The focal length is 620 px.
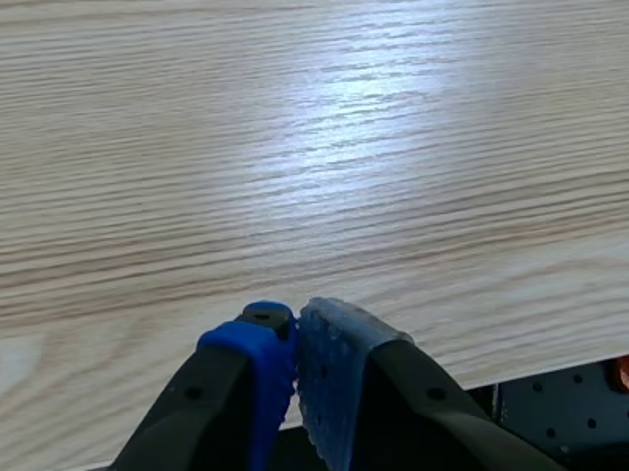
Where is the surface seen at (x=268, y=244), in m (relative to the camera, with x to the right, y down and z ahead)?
(-0.013, 0.003, 0.167)

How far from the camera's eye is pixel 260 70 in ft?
0.607

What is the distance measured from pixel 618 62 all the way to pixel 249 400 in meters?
0.178

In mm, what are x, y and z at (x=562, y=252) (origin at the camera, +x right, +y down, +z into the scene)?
(71, 5, 187)

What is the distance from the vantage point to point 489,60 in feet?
0.671

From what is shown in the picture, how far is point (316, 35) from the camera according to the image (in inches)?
7.61

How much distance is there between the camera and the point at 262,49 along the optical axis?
0.615 feet

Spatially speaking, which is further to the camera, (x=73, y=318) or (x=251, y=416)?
(x=73, y=318)

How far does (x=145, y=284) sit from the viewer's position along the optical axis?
15.6cm

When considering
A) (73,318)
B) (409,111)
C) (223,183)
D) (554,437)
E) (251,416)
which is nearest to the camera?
(251,416)

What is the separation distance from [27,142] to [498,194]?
0.133 meters

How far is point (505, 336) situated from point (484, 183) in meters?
0.045

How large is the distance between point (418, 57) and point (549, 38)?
1.81 inches

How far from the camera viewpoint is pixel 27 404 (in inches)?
5.48

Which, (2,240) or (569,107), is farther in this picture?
(569,107)

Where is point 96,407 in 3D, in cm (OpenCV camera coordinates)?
(-5.3, 4.2, 14.3)

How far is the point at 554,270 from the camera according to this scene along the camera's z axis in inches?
7.27

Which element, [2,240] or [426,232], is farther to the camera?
[426,232]

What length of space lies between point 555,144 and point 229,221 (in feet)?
0.339

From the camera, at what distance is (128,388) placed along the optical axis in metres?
0.146

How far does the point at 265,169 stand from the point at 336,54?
4.4 centimetres

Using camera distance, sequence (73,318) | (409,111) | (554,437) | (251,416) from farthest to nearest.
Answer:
(554,437)
(409,111)
(73,318)
(251,416)

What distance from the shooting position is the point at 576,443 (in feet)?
1.308
